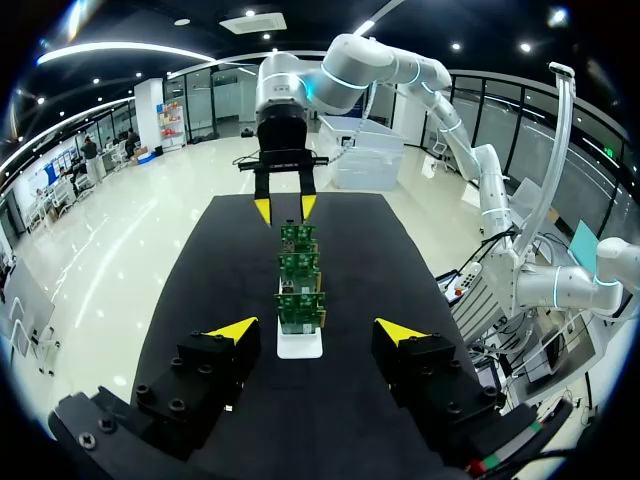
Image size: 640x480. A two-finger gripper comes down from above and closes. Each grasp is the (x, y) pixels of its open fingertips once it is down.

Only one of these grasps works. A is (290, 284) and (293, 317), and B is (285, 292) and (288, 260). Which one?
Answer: A

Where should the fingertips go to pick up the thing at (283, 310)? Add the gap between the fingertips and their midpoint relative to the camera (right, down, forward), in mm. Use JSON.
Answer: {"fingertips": [[270, 305], [329, 300]], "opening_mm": 82, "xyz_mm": [-30, 82, 280]}

